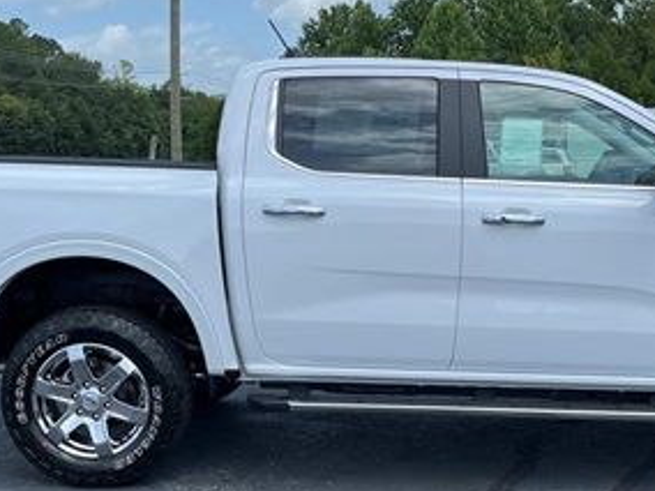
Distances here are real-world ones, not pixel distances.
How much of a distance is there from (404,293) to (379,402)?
51cm

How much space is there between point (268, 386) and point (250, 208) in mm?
837

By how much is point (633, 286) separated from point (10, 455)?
331cm

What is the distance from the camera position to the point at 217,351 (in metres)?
5.70

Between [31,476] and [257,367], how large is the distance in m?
1.31

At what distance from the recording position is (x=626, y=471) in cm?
590

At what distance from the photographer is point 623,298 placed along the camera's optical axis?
5406mm

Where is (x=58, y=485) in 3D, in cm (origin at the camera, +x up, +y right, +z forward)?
(-113, -126, 588)

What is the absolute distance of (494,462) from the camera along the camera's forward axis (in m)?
6.11

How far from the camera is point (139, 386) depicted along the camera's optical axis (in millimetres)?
5776

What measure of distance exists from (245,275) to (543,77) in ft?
5.33

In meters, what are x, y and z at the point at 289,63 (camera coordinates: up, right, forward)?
(0.84, -0.17, 5.91)

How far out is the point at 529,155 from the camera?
554cm

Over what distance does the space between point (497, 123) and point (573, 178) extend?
16.8 inches

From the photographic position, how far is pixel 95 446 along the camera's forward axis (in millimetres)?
5773

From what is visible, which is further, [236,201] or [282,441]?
[282,441]

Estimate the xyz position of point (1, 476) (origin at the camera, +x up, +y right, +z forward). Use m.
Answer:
(-1.12, -1.58, 6.11)

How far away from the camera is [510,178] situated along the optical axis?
5.50m

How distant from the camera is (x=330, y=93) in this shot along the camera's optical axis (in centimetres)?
576
